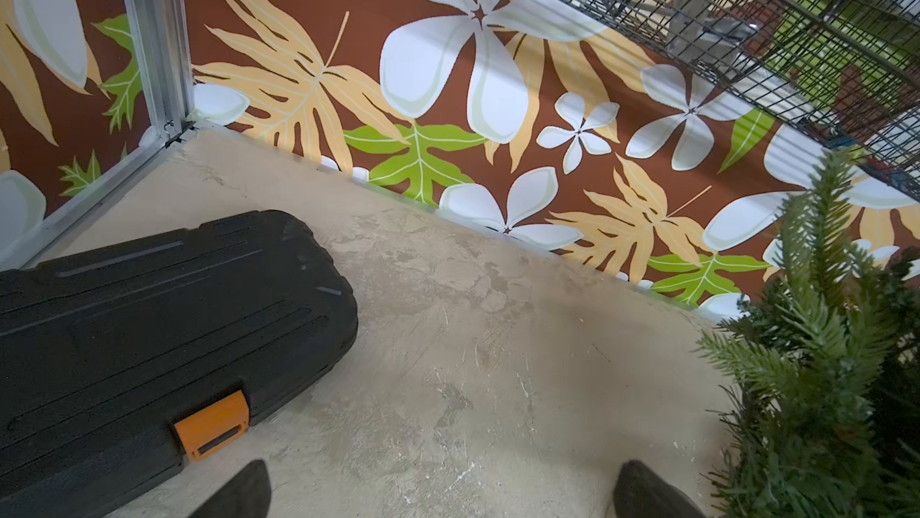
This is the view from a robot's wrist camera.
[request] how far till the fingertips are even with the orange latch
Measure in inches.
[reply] 3.7
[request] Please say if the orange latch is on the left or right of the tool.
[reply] left
